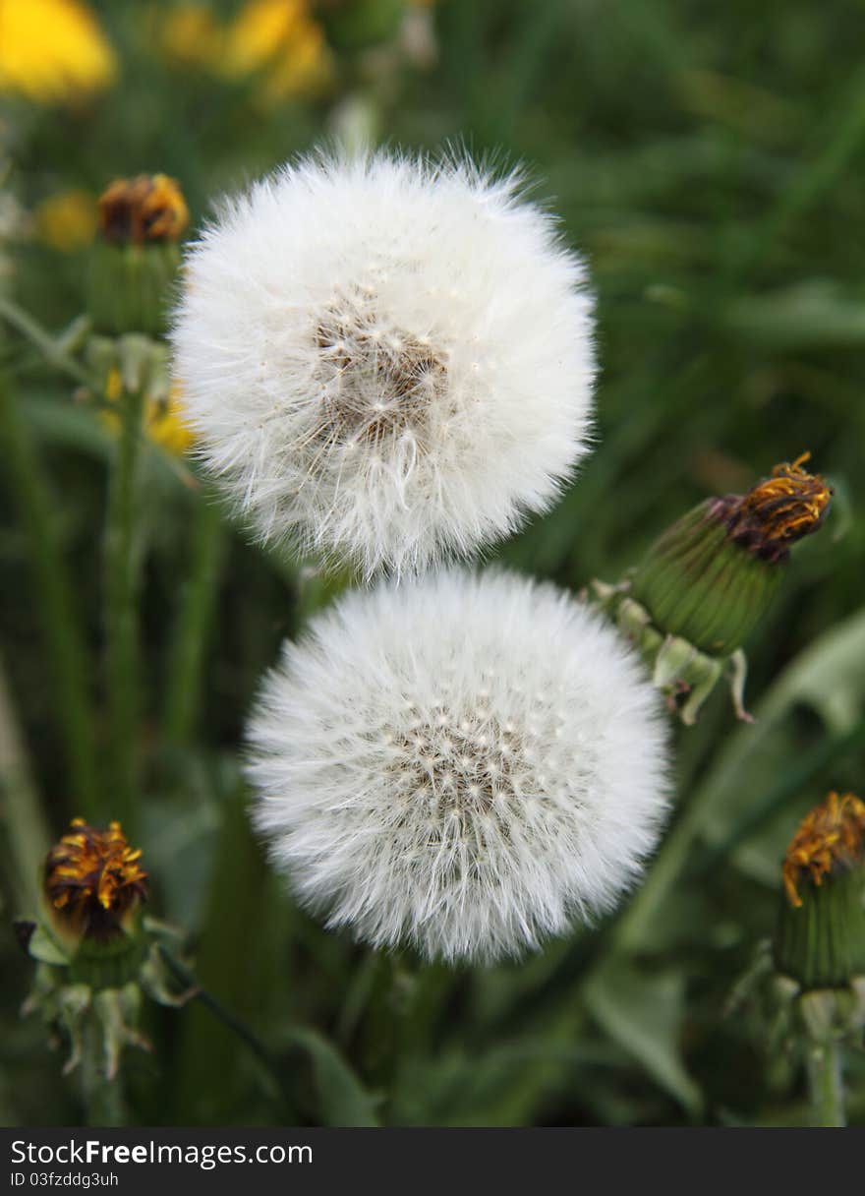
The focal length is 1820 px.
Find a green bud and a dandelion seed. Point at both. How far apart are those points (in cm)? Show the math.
Green bud: pixel (729, 559), depth ≈ 20.1 cm
Dandelion seed: pixel (384, 359), depth ≈ 18.5 cm
Difference in the image plane ≈ 4.3 cm
Depth difference = 20.1 - 18.5 = 1.6 cm
Straight-line distance = √(difference in the image plane² + depth difference²) = √(4.3² + 1.6²) = 4.6 cm
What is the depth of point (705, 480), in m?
0.344
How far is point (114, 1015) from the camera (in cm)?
20.1
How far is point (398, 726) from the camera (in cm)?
18.9
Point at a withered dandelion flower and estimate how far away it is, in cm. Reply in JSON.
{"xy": [94, 880], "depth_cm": 19.3}
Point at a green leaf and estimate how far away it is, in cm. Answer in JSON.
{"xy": [645, 1023], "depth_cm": 25.5}
